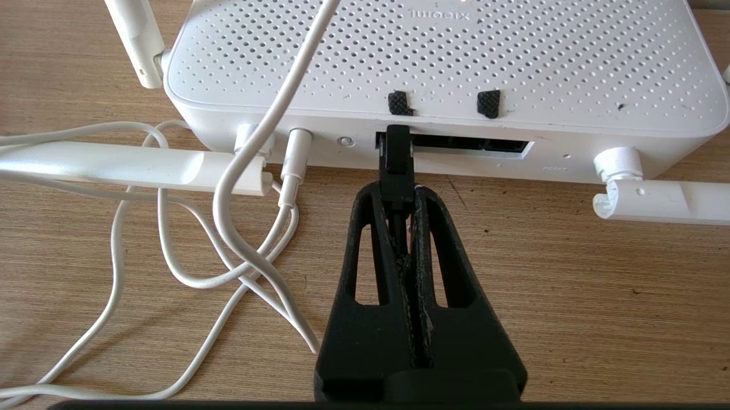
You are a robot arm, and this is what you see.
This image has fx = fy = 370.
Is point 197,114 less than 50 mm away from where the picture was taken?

No.

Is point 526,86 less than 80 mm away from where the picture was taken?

No.

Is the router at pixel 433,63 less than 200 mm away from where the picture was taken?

Yes.

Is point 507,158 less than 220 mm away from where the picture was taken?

Yes.

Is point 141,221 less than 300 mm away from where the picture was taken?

Yes.

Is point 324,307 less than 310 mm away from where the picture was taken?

Yes.

